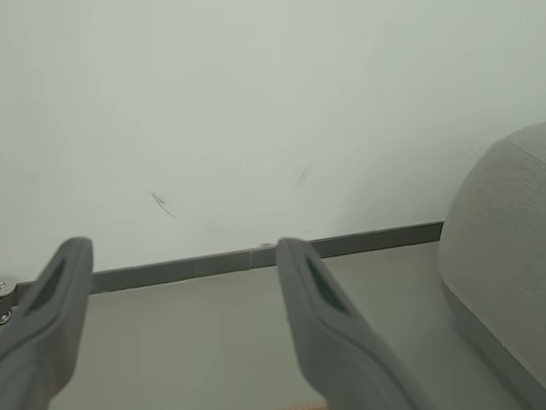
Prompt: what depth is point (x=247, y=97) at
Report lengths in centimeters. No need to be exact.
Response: 77 centimeters

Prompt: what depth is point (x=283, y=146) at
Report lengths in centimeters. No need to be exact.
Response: 83 centimeters

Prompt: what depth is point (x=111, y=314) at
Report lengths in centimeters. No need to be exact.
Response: 80 centimeters

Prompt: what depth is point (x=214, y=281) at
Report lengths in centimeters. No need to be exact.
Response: 89 centimeters

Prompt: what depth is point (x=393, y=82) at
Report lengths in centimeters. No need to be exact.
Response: 83 centimeters

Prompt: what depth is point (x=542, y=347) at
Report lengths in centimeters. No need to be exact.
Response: 57 centimeters

